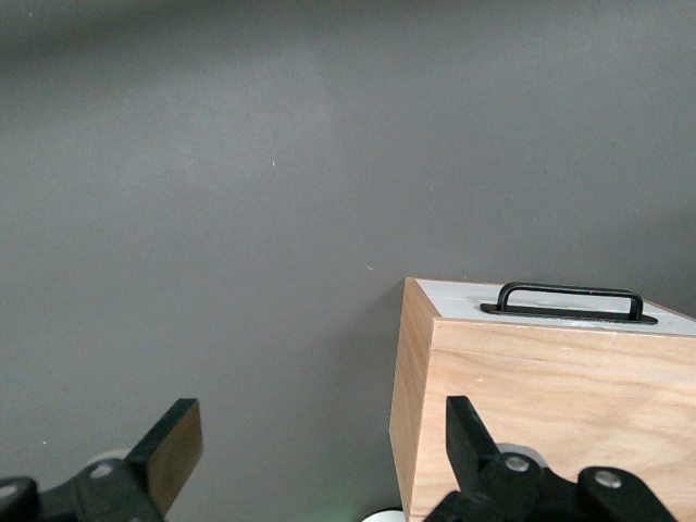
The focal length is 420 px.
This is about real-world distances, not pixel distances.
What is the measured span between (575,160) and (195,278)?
579 millimetres

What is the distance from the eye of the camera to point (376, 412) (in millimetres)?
664

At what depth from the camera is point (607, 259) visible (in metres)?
0.625

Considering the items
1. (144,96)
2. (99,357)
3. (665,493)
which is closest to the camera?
(665,493)

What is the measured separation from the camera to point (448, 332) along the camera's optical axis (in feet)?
1.393

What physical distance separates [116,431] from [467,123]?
0.712 meters

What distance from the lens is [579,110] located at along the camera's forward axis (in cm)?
58.7

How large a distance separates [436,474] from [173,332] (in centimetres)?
42.4

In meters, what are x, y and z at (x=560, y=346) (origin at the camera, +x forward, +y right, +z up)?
(0.432, 0.215, -0.083)

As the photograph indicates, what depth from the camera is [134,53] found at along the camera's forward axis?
567 millimetres

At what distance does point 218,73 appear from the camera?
573mm

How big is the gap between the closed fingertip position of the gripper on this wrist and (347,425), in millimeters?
539

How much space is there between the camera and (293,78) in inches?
22.67

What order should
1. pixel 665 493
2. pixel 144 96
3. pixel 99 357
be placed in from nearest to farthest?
pixel 665 493
pixel 144 96
pixel 99 357

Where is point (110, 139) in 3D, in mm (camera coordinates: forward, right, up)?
(587, -338, 177)

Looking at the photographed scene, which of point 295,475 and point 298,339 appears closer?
point 298,339

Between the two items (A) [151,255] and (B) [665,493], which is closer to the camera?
(B) [665,493]

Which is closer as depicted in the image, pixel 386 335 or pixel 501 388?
pixel 501 388

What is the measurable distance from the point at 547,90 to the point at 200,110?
483 mm

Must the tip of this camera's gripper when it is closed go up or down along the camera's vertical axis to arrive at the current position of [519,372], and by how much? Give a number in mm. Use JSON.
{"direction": "down", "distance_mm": 48}

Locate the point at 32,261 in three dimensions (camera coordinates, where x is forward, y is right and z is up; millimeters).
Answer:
(616, -471, 6)

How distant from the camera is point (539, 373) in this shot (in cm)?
43.5

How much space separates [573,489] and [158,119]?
2.083 feet

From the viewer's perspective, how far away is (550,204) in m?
0.609

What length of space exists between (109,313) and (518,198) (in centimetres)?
63.0

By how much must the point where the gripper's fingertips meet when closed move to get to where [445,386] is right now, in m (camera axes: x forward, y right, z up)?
(0.276, 0.109, -0.064)

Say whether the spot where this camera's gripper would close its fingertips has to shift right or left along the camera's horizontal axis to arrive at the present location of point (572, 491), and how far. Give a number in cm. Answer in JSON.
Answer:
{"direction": "right", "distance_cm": 6.4}
